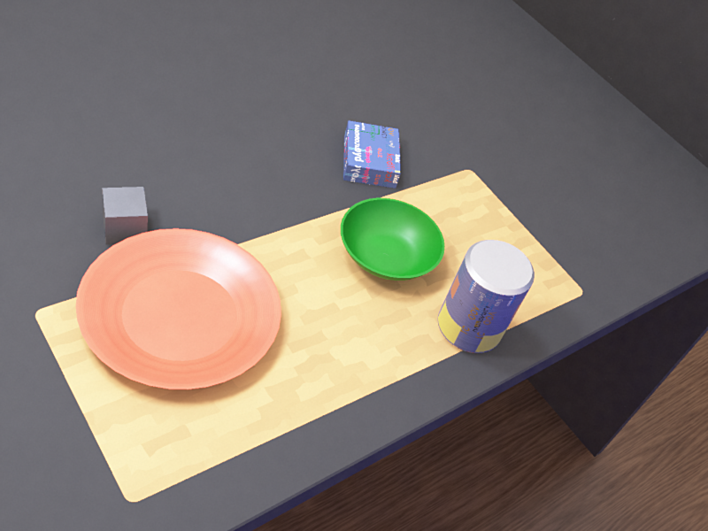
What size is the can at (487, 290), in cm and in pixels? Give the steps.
Actual size ≈ 12.3 cm
Edges: (459, 347), (510, 245)
Size in the image = √((510 − 459)² + (347 − 245)²) = 114 px
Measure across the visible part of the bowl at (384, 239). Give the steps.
Actual size ≈ 11.9 cm
Edges: (342, 239), (443, 239)
Size in the image = 443 − 342 = 101 px
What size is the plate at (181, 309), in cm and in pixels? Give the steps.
Actual size ≈ 20.1 cm
Edges: (76, 309), (280, 309)
Size in the image = 280 − 76 = 204 px
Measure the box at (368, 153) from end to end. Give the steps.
Actual size ≈ 6.9 cm
Edges: (344, 150), (399, 158)
Size in the image = √((399 − 344)² + (158 − 150)²) = 56 px
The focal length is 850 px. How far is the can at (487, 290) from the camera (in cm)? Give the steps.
Depth = focal length × actual size / size in the image = 850 × 12.3 / 114 = 91.7 cm
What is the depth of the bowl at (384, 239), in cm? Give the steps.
Depth = focal length × actual size / size in the image = 850 × 11.9 / 101 = 100.1 cm
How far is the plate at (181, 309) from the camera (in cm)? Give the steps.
Depth = focal length × actual size / size in the image = 850 × 20.1 / 204 = 83.8 cm
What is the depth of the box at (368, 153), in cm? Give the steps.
Depth = focal length × actual size / size in the image = 850 × 6.9 / 56 = 104.7 cm
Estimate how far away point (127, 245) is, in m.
0.896
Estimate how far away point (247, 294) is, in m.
0.899
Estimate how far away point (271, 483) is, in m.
0.776
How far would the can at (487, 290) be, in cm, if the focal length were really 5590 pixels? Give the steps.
Depth = focal length × actual size / size in the image = 5590 × 12.3 / 114 = 603.1 cm
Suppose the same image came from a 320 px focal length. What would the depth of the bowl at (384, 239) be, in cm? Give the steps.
Depth = focal length × actual size / size in the image = 320 × 11.9 / 101 = 37.7 cm
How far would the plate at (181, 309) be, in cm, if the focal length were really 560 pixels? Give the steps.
Depth = focal length × actual size / size in the image = 560 × 20.1 / 204 = 55.2 cm
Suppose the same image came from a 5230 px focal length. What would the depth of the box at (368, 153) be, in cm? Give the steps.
Depth = focal length × actual size / size in the image = 5230 × 6.9 / 56 = 644.4 cm
